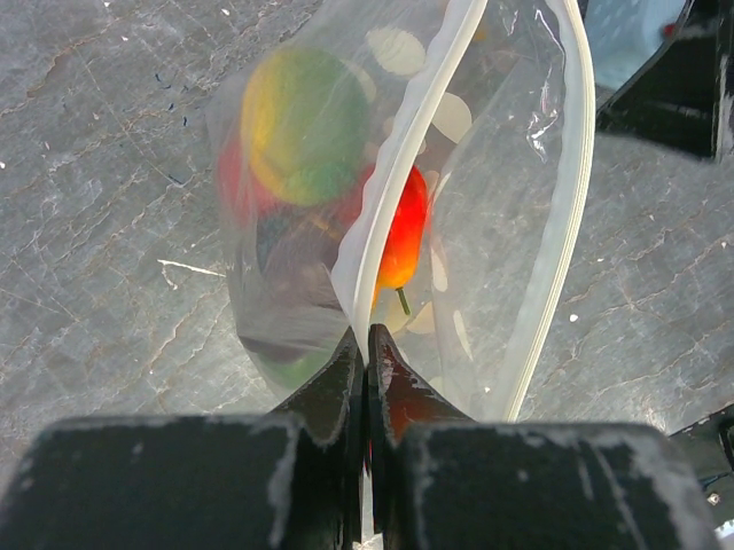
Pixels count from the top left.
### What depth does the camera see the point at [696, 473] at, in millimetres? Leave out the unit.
425

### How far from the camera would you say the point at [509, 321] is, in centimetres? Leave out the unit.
37.9

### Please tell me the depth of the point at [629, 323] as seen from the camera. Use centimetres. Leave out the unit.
39.6

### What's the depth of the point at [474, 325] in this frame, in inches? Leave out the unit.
14.7

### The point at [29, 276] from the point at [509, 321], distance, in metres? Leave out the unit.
0.371

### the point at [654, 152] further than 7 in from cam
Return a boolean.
True

